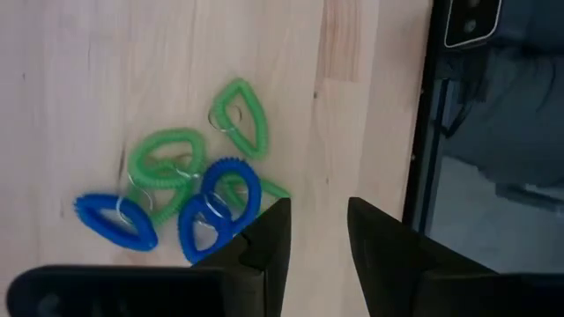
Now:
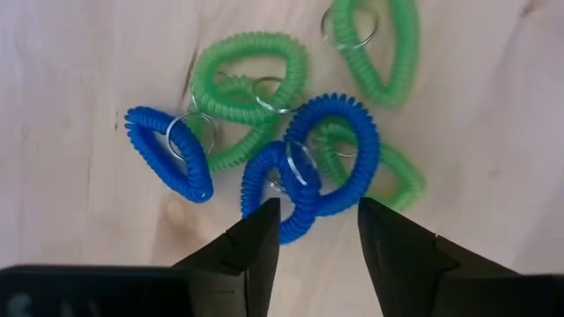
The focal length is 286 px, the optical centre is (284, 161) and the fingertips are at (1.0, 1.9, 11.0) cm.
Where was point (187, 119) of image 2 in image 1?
[128, 195]
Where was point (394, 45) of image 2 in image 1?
[253, 123]
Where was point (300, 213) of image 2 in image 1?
[223, 236]
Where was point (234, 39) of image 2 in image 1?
[154, 135]
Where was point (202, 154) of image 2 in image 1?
[145, 216]
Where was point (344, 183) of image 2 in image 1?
[244, 209]
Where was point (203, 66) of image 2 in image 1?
[135, 157]
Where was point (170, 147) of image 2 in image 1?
[121, 217]
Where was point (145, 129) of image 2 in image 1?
[94, 209]
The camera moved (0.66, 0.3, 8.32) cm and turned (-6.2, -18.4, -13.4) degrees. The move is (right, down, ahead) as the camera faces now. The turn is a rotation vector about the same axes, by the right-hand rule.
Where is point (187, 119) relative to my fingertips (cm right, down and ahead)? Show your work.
Match in image 1: (128, 195)
Lens distortion: small
Without the rotation = (128, 195) rotated by (6.2, 18.4, 13.4) degrees = (232, 139)
Disparity in x = 232 − 187 = 45 px
Pixels from centre = 232 − 284 = -52 px
Depth = (focal length × move right − pixels from centre × move ahead) ÷ disparity = (286 × 0.66 − (-52) × 8.32) ÷ 45 = (188.76 − (-432.64)) ÷ 45 = 621.4 ÷ 45 = 13.8 cm
Right of the camera = (x − centre x) × depth ÷ focal length = (187 − 284) × 13.8 ÷ 286 = -4.7 cm
Down from the camera = (y − centre y) × depth ÷ focal length = (119 − 161) × 13.8 ÷ 286 = -2.0 cm
Offset = (right, down, depth) − fingertips = (-4.7, -2.0, 13.8) − (1.0, 1.9, 11.0) = (-5.7, -3.9, 2.8) cm
If I closed now, would that point be between the fingertips? no
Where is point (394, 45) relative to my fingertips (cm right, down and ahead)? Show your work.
Match in image 1: (253, 123)
Lens distortion: small
Without the rotation = (253, 123) rotated by (6.2, 18.4, 13.4) degrees = (359, 94)
Disparity in y = 94 − 45 = 49 px
Pixels from centre = 94 − 161 = -67 px
Depth = (focal length × move down − pixels from centre × move ahead) ÷ disparity = (286 × 0.3 − (-67) × 8.32) ÷ 49 = (85.8 − (-557.44)) ÷ 49 = 643.24 ÷ 49 = 13.1 cm
Right of the camera = (x − centre x) × depth ÷ focal length = (394 − 284) × 13.1 ÷ 286 = 5.0 cm
Down from the camera = (y − centre y) × depth ÷ focal length = (45 − 161) × 13.1 ÷ 286 = -5.3 cm
Offset = (right, down, depth) − fingertips = (5.0, -5.3, 13.1) − (1.0, 1.9, 11.0) = (4.0, -7.2, 2.1) cm
If I closed now, would that point be between the fingertips? no
